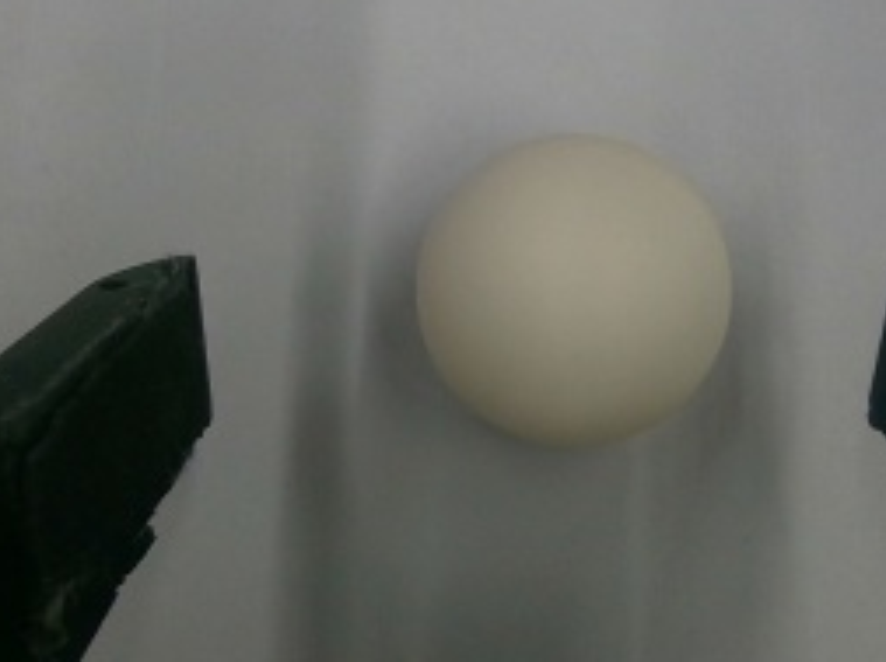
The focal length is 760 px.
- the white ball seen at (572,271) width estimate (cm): 3.9
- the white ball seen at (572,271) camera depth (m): 0.087
